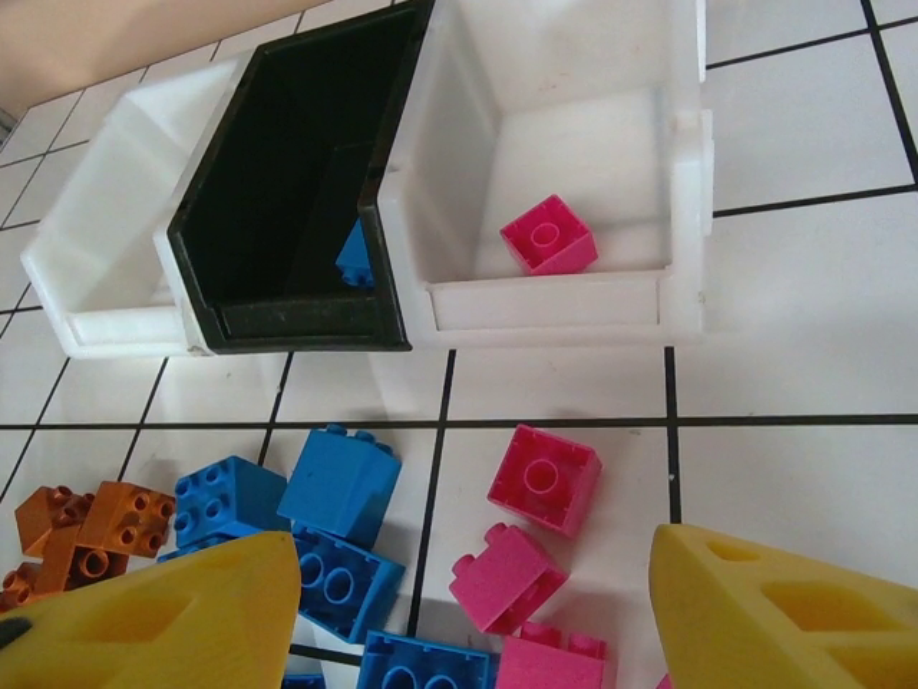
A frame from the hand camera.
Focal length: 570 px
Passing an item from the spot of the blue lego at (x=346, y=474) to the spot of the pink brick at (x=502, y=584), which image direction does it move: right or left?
right

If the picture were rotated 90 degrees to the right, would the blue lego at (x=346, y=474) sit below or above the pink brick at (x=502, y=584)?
above

